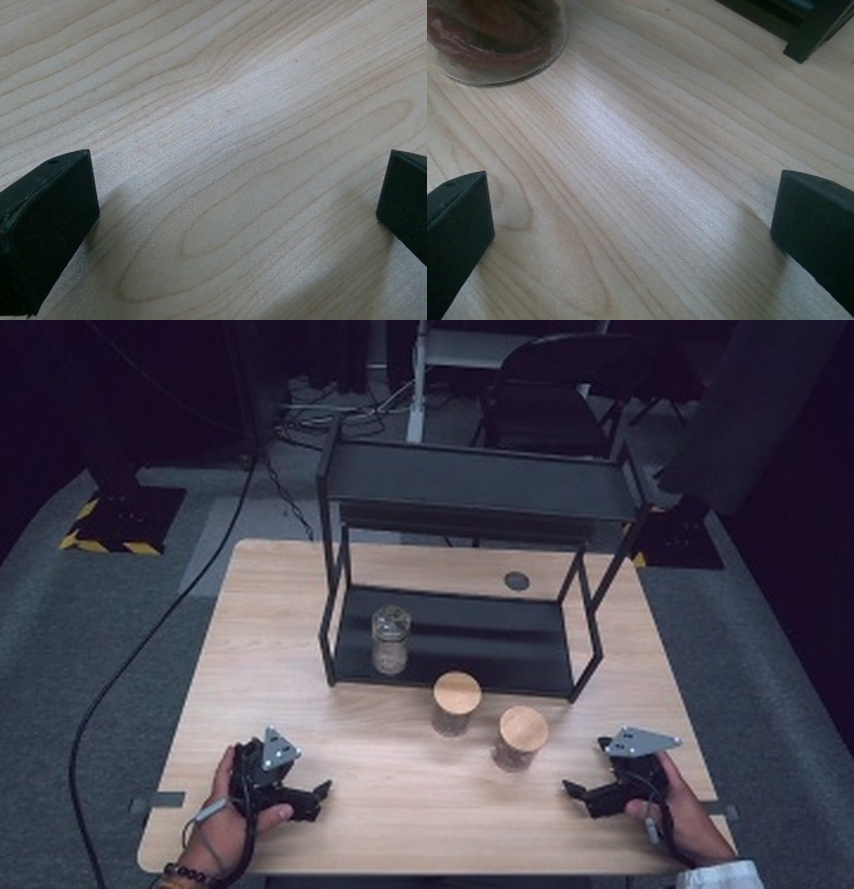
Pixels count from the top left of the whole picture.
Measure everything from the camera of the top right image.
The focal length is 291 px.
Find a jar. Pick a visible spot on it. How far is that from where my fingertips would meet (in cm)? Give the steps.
Where the fingertips would meet: pixel (626, 176), depth ≈ 11.2 cm
Jar: pixel (488, 40), depth ≈ 10.9 cm
Forward = object depth − fingertip depth = 10.9 − 11.2 = -0.3 cm
Right of the fingertips ≈ -5.2 cm
Down from the fingertips ≈ -5.2 cm
Distance = √(forward² + right² + down²) = √((-0.3)² + (-5.2)² + (-5.2)²) = 7.4 cm
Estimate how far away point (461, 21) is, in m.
0.10
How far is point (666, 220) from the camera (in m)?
0.10
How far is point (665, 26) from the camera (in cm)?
14.3
